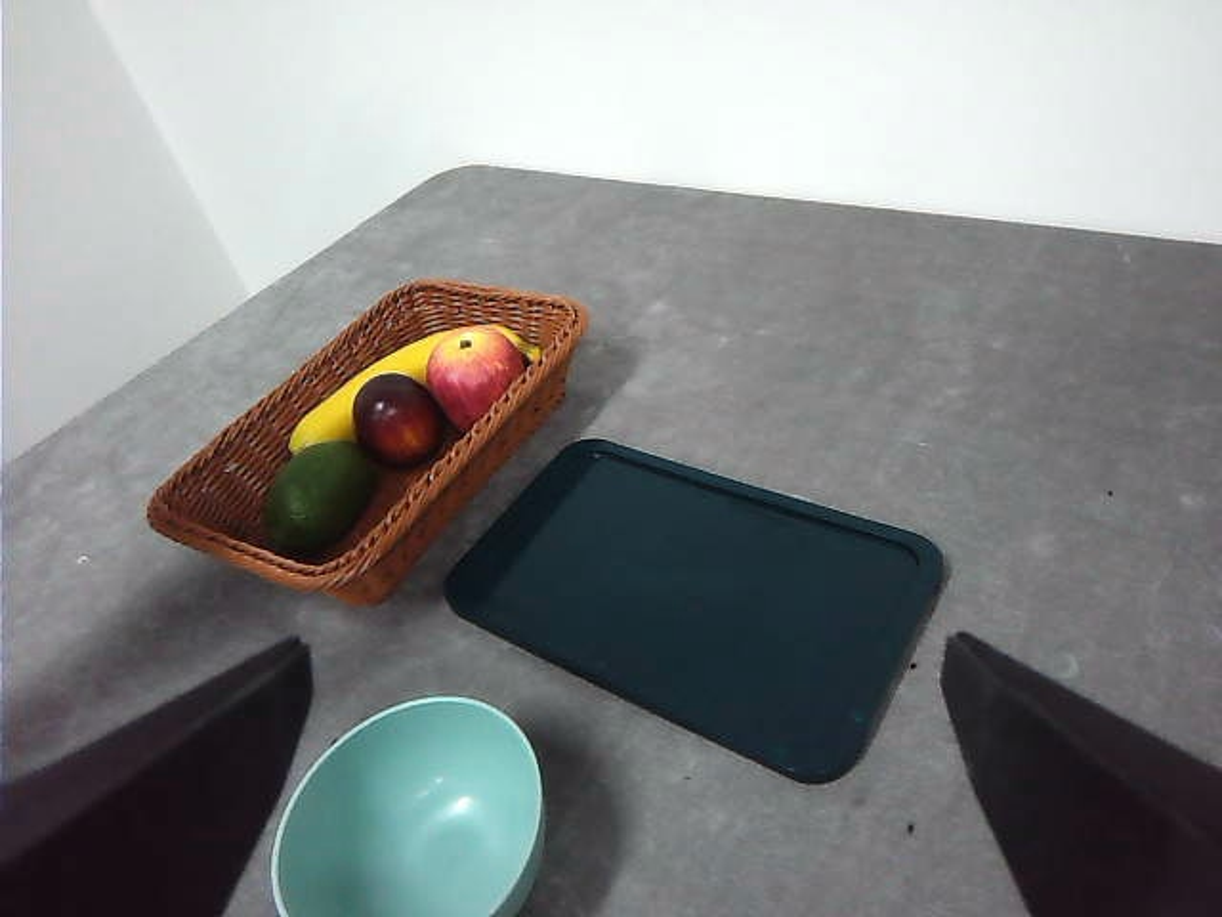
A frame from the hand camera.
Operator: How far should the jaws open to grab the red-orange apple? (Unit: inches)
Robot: The real-world width of the red-orange apple is close to 2.7 inches.
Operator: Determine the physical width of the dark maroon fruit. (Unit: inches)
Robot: In reality, the dark maroon fruit is 2.3 inches wide.
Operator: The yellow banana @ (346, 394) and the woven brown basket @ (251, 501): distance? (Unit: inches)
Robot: The yellow banana and the woven brown basket are 3.9 inches apart.
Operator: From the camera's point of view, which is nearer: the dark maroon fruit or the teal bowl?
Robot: In this photo, of the dark maroon fruit and the teal bowl, the one closer to the camera is the teal bowl.
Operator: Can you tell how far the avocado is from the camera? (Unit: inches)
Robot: Seen from the camera, the avocado lies at a depth of 21.9 inches.
